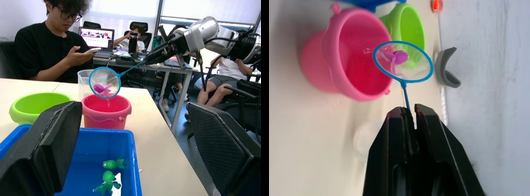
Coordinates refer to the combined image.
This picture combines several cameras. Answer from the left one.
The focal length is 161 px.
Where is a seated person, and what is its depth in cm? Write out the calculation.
Pixel: (53, 45)
Opposite edges: (14, 41), (85, 41)
Apparent size = 85 − 14 = 71 px
Real size ≈ 41.0 cm
Depth = focal length × real size ÷ apparent size = 161 × 41.0 ÷ 71 = 93.0 cm
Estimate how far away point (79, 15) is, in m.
0.858
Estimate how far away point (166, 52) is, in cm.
38.6
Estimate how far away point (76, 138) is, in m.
0.093
